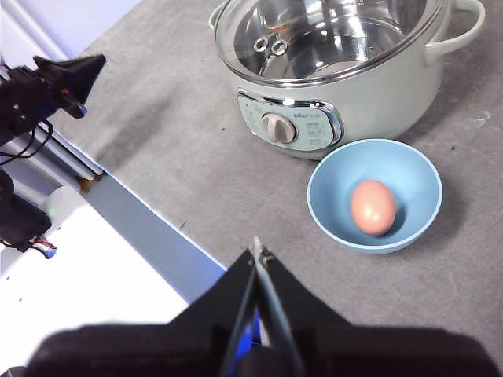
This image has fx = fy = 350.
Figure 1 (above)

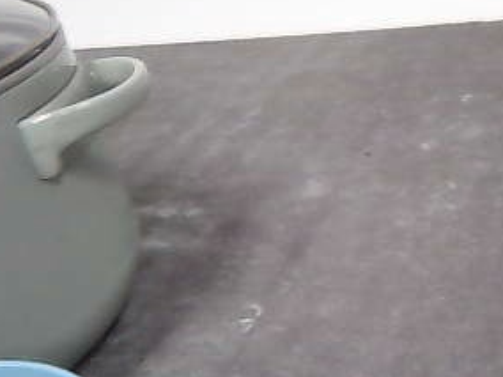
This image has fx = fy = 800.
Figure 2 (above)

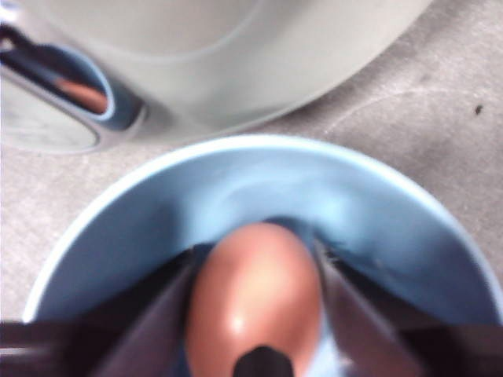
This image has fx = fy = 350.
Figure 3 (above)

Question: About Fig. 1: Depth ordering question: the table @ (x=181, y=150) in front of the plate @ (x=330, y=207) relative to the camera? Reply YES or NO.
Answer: NO

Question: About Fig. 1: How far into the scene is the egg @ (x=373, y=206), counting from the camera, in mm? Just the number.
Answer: 343

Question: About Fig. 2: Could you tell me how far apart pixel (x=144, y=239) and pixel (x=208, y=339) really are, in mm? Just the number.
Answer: 118

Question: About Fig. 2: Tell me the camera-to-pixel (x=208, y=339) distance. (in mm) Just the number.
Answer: 375

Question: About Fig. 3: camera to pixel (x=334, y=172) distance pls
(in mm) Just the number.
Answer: 100

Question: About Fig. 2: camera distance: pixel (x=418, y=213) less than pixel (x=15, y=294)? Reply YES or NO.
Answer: NO

